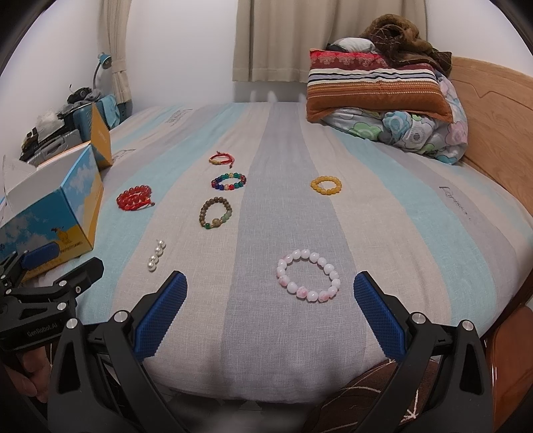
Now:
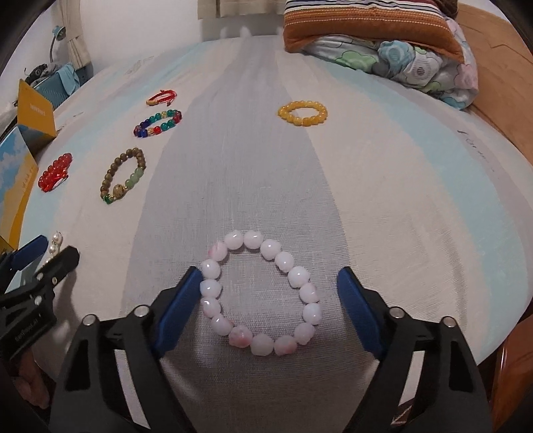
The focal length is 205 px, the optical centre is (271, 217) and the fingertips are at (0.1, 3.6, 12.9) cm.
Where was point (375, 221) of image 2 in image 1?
[368, 247]
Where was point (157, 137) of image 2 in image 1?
[232, 191]
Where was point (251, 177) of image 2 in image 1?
[301, 223]
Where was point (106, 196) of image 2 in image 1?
[205, 224]
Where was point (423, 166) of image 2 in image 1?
[402, 217]
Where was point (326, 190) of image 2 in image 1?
[341, 232]
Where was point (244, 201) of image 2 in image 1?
[299, 235]
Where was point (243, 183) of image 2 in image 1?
[297, 226]
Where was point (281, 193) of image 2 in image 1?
[319, 232]
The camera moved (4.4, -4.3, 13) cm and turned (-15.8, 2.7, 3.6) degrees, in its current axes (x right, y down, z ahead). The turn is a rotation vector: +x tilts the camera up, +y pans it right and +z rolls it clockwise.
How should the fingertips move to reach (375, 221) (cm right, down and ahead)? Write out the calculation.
Same point in image 1: (368, 247)
Lens distortion: too large to triangulate
Estimated depth ~ 13.8 cm
Right of the camera ~ 7.6 cm
Down from the camera ~ 0.4 cm
Offset = (right, down, depth) - fingertips = (7.6, 0.4, 13.8) - (0.1, 3.6, 12.9) = (7.5, -3.2, 0.9) cm
Between the fingers? no
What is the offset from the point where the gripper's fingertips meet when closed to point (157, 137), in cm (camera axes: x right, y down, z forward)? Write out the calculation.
Same point in image 1: (232, 191)
Lens distortion: too large to triangulate
Estimated depth ~ 20.3 cm
Right of the camera ~ -13.5 cm
Down from the camera ~ -9.5 cm
Offset = (right, down, depth) - fingertips = (-13.5, -9.5, 20.3) - (0.1, 3.6, 12.9) = (-13.6, -13.1, 7.4) cm
Between the fingers? no
